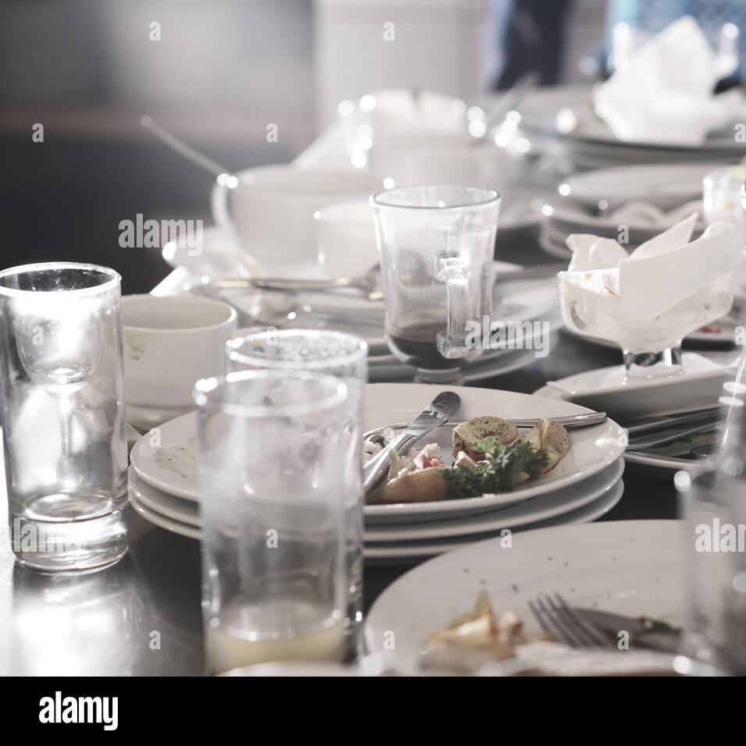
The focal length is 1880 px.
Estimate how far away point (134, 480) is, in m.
0.97
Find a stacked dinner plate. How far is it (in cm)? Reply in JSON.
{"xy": [413, 522], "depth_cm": 91.7}
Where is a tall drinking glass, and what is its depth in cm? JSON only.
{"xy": [353, 378], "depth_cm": 82.7}
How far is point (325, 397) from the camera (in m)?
0.81
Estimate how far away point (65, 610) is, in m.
0.87
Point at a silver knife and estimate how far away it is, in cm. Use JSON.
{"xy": [517, 422], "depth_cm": 103.0}
